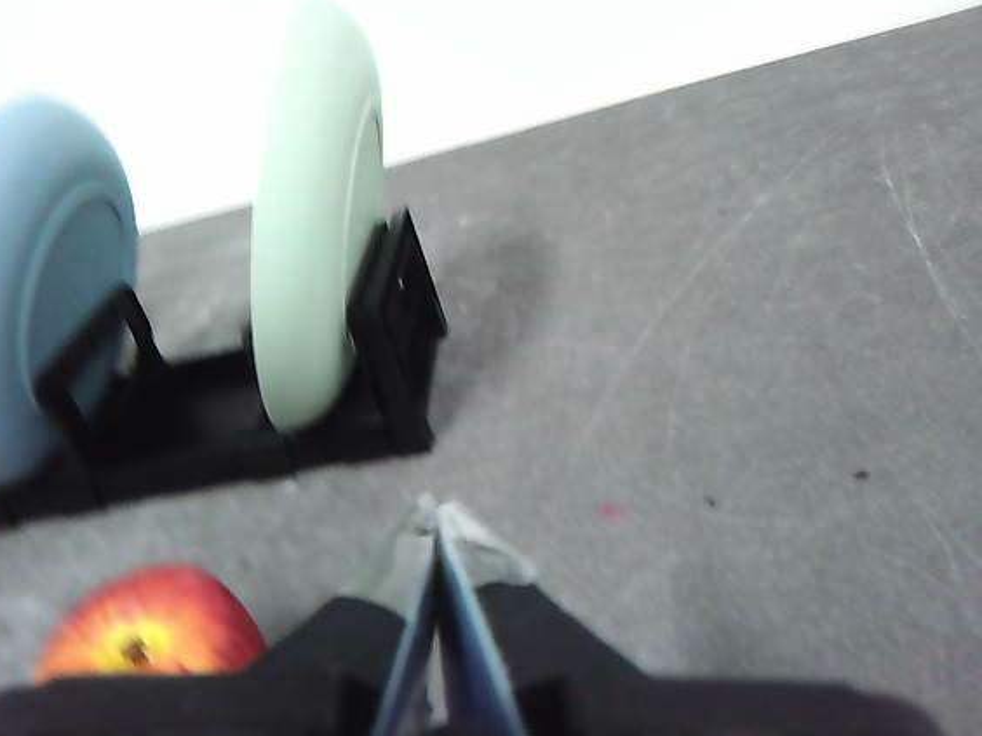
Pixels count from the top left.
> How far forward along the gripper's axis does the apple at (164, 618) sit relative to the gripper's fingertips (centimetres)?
Looks like 8.2 cm.
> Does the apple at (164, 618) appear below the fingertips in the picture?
Yes.
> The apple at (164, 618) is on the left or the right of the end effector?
Should be left.
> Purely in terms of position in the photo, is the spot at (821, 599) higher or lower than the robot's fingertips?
In the photo, the spot at (821, 599) appears lower than the robot's fingertips.
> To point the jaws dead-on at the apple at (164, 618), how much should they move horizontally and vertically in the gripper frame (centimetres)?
It's 8.3 cm left and 8.5 cm down in the gripper's frame.
